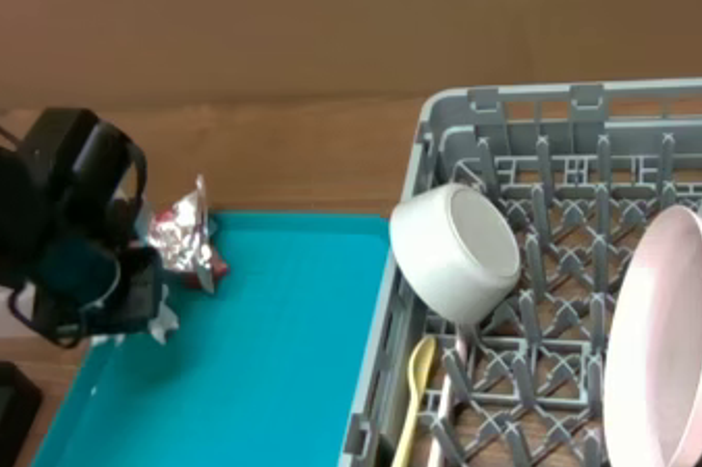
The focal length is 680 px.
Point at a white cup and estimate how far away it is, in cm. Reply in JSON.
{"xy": [453, 241], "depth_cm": 50.0}
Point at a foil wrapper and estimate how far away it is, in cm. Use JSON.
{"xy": [181, 227], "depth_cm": 69.0}
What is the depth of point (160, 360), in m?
0.655
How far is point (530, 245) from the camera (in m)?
0.576
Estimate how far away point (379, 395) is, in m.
0.509
